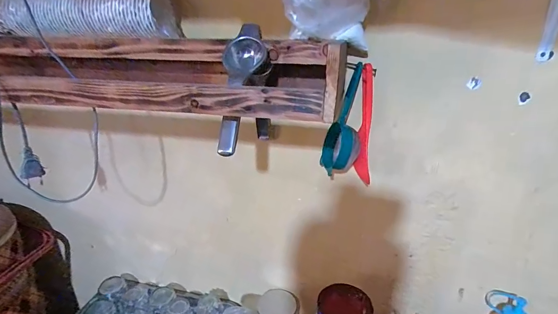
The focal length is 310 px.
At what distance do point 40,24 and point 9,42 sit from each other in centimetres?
14.5

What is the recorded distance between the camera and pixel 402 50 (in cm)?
50.0

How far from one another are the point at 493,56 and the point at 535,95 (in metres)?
0.089

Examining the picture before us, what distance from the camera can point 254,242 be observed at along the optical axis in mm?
740

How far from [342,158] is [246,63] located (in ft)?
0.699

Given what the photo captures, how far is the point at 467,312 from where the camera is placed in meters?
0.671

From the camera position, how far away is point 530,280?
0.616 m

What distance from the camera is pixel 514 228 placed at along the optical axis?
1.860ft

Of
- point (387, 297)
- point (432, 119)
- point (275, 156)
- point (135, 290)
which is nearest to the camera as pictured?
point (432, 119)

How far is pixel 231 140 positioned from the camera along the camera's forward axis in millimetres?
415

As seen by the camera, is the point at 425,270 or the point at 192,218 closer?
the point at 425,270

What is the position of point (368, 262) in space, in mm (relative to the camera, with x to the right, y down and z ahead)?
(192, 228, 678)

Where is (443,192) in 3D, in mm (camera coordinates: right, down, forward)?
(302, 66, 576)

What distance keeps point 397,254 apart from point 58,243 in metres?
0.865

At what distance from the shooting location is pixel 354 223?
65.4 centimetres

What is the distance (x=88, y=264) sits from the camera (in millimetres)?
890

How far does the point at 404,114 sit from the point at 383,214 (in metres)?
0.206

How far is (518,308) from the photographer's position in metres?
0.595

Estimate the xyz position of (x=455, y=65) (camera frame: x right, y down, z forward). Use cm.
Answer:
(28.0, -14.4, 49.8)

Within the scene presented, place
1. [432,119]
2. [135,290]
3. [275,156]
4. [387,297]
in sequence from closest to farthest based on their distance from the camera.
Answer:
[432,119] → [275,156] → [387,297] → [135,290]

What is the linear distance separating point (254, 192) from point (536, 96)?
515 mm

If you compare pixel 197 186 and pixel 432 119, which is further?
pixel 197 186
